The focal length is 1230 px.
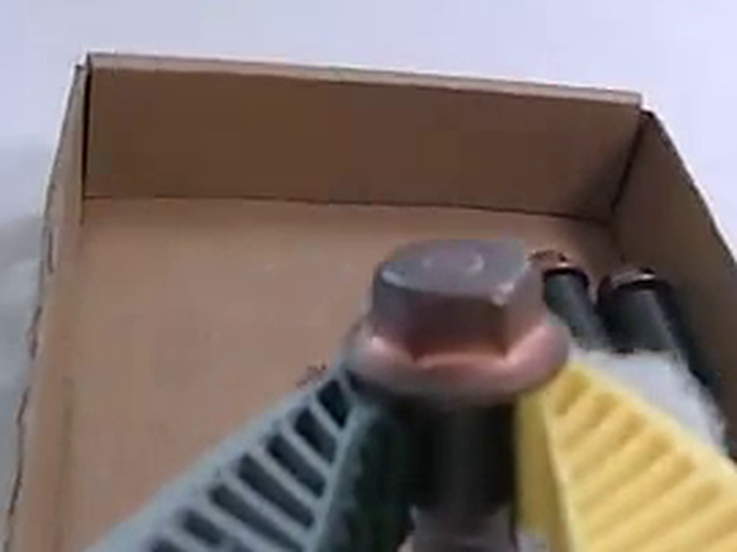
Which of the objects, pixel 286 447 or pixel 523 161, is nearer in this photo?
pixel 286 447

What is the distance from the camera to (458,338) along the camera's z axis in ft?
0.358

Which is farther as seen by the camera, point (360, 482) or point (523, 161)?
point (523, 161)

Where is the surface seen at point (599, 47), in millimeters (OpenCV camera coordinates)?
(86, -85, 448)

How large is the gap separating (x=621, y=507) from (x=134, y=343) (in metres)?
0.214

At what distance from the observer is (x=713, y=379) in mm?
291

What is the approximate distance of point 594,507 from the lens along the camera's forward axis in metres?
0.098

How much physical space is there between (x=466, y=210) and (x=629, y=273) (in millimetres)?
58

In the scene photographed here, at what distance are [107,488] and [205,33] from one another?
0.194 m

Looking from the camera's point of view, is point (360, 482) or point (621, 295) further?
point (621, 295)

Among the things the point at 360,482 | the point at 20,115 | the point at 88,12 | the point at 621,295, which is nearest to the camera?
the point at 360,482

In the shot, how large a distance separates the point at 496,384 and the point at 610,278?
206 millimetres

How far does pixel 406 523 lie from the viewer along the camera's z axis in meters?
0.117

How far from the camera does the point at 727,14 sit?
1.600 ft

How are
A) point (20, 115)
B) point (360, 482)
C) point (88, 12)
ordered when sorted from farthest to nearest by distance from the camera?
point (88, 12), point (20, 115), point (360, 482)

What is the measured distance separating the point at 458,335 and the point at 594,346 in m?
0.190

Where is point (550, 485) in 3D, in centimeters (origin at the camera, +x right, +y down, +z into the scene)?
(1.5, 1.7, 10.5)

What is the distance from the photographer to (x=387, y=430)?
11.3 cm

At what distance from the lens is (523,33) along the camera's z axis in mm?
448

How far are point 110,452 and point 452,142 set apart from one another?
12.0 centimetres

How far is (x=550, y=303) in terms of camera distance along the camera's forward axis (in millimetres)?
300

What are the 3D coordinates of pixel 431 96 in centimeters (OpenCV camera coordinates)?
(1.6, -4.7, 32.1)

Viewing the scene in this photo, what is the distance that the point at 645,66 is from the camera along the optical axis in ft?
1.452
